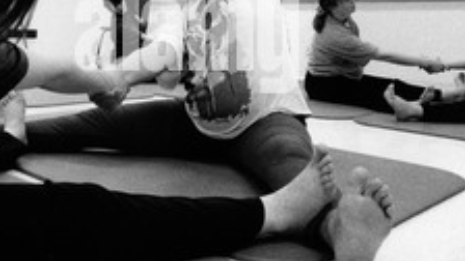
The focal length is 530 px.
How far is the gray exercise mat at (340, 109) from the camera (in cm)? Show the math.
Edge pixels: (307, 102), (373, 113)
Actual span ≈ 36.2 cm
Span in the image = √((373 − 307)² + (113 − 102)²) = 67 px
Depth = focal length × actual span ÷ span in the image = 530 × 36.2 ÷ 67 = 286.4 cm
